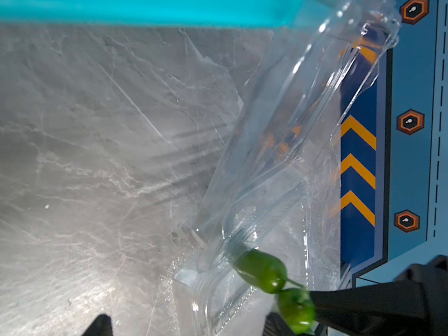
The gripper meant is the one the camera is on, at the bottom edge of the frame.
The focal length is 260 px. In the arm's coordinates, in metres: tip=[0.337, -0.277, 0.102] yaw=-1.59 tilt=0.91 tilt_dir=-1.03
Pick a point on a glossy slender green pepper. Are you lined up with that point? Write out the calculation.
Glossy slender green pepper: pixel (262, 270)
Going straight down, the gripper lands at: (83, 269)
Offset right in the picture ~ 0.103 m
Offset up in the picture ~ -0.014 m
Picture right, in the arm's axes = (cos(yaw), sin(yaw)) = (cos(-1.59), sin(-1.59)) = (-0.019, -1.000)
Picture up, in the arm's axes = (-sin(yaw), cos(yaw)) = (1.000, -0.019)
Move = offset right * picture right + offset up * picture up = 0.103 * (-0.019, -1.000) + (-0.014) * (1.000, -0.019) = (-0.016, -0.103) m
New position = tip + move = (0.337, -0.277) + (-0.016, -0.103) = (0.321, -0.380) m
Length of the move = sqrt((-0.016)**2 + (-0.103)**2) = 0.104 m
Lined up (within 0.02 m)? 0.104 >= 0.02, so no
